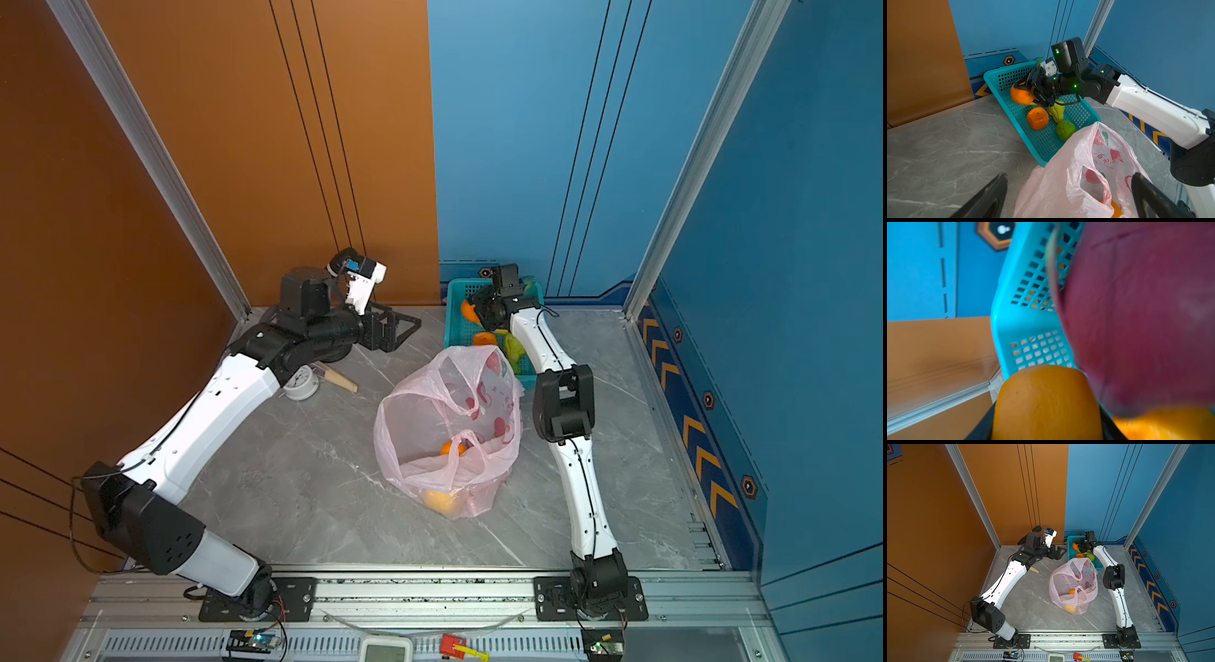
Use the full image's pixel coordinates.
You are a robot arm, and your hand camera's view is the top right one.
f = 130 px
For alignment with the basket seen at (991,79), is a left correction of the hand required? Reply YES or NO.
YES
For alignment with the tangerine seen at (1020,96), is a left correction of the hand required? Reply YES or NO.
YES
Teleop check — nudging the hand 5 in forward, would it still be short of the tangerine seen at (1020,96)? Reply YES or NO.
YES
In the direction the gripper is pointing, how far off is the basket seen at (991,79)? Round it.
Around 37 cm
